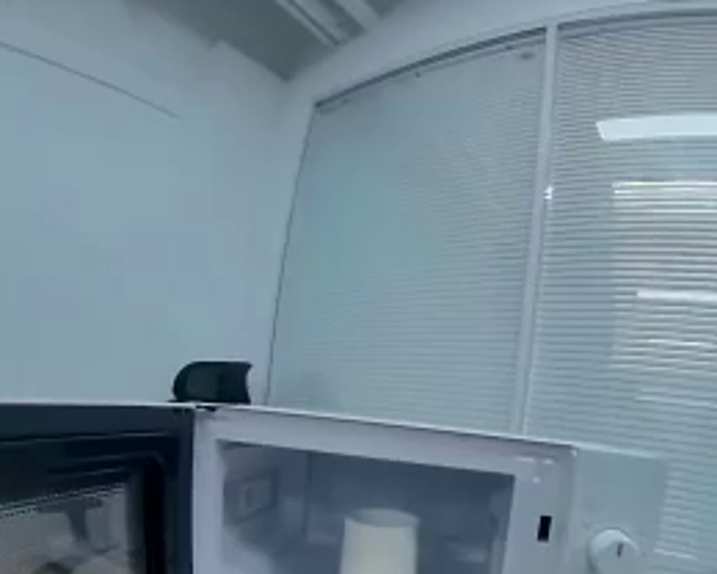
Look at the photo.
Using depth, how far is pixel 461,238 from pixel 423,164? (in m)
0.379 metres.
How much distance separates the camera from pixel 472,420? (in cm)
117.6 centimetres.
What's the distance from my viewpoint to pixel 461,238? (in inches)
55.1 inches.
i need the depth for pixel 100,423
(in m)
0.293 metres.
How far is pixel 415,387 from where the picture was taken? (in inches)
53.4 inches.
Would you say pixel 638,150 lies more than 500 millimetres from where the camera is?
Yes.
